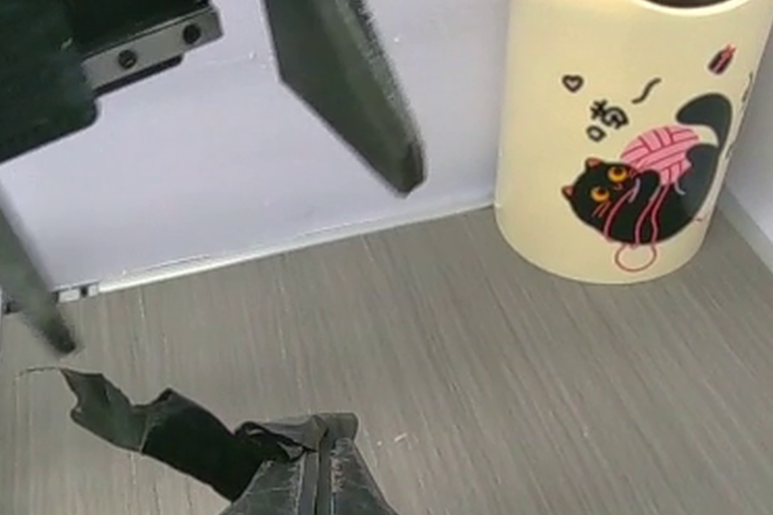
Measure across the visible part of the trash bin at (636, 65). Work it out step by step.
True size: about 18.2 cm
Endpoints: (509, 53), (752, 77)
Apparent size = sqrt((752 - 509)^2 + (77 - 53)^2) = 244 px
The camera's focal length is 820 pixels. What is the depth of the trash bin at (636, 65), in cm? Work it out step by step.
Distance from the camera = focal length * true size / apparent size = 820 * 18.2 / 244 = 61.2 cm
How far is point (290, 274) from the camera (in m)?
0.787
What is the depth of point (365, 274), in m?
0.777
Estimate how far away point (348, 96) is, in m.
0.196
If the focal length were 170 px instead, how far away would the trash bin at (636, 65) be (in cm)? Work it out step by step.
Distance from the camera = focal length * true size / apparent size = 170 * 18.2 / 244 = 12.7 cm
